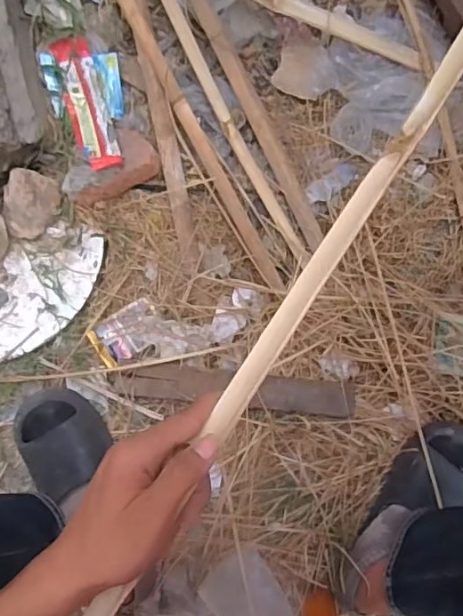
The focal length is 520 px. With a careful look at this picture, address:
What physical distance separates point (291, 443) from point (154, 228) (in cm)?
38.7

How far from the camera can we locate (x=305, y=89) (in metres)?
0.85

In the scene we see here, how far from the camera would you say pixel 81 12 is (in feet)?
2.79

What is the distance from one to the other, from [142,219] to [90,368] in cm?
24.0

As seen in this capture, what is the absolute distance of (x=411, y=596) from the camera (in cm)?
55.2

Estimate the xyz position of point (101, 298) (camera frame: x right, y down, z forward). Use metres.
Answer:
(-0.190, -0.002, 0.817)

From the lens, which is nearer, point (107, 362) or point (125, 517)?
point (125, 517)

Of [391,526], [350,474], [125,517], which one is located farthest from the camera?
[350,474]

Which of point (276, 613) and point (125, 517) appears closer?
point (125, 517)

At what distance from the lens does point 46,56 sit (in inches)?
33.17

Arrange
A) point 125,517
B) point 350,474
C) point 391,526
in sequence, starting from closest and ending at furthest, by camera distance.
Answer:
point 125,517 < point 391,526 < point 350,474

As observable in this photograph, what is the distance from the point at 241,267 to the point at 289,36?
1.245ft

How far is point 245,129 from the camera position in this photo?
84.5 centimetres

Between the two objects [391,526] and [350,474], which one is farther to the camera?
[350,474]

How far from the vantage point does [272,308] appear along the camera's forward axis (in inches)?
30.98

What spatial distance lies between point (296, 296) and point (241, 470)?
464mm

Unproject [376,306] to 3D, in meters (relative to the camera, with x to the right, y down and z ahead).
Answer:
(0.224, 0.007, 0.777)

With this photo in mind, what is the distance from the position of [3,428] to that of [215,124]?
0.56m

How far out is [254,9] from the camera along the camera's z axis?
0.89 meters

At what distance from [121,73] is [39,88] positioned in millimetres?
121

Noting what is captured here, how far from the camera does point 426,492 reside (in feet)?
2.24

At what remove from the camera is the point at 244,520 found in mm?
723

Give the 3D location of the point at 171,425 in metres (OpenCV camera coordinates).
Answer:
(-0.037, 0.082, 0.338)
